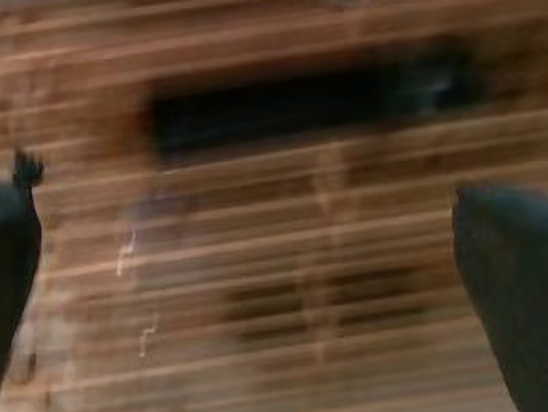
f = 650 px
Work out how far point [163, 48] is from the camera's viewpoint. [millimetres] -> 299
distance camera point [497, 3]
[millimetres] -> 331
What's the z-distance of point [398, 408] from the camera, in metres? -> 0.893
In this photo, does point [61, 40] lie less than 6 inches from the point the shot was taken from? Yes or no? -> No.
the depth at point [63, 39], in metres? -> 0.306
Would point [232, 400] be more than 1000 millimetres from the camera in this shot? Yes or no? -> No.
